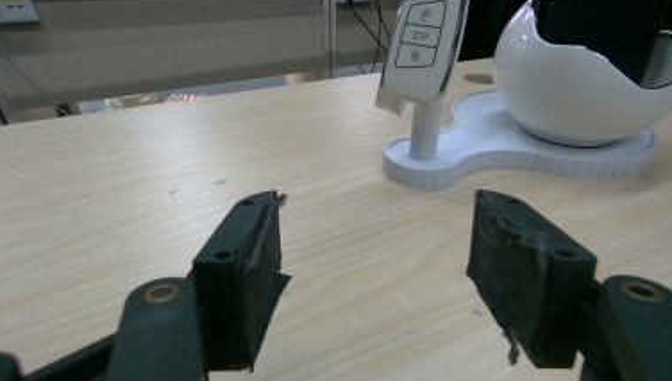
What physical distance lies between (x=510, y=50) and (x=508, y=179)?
10.0cm

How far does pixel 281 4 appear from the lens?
5.204ft

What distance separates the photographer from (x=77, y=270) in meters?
0.207

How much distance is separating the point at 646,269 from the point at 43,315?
305 mm

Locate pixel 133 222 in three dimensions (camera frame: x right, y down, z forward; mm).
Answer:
(-126, 20, 244)

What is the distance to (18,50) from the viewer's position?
4.376 feet

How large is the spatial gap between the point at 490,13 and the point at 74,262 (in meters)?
1.525

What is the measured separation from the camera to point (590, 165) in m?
0.282

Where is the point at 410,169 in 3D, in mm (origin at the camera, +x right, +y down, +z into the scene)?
(53, -15, 275)

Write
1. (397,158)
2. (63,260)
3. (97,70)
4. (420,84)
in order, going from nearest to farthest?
(63,260) → (420,84) → (397,158) → (97,70)

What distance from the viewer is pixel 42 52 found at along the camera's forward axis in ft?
4.460

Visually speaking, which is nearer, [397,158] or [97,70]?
[397,158]

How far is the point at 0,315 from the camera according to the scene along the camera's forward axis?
0.598 ft

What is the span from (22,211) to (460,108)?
1.170 ft

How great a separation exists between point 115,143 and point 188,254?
0.186 metres

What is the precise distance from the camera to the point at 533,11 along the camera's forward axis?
0.949 ft

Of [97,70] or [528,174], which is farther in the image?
[97,70]

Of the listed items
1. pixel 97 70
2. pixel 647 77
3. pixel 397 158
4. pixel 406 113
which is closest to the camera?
pixel 397 158

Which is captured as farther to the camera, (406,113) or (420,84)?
(406,113)

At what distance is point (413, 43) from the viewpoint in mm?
244

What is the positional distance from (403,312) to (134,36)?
1604 mm

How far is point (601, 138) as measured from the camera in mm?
281

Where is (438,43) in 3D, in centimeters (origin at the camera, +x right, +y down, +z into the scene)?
(6.4, -9.1, 23.8)
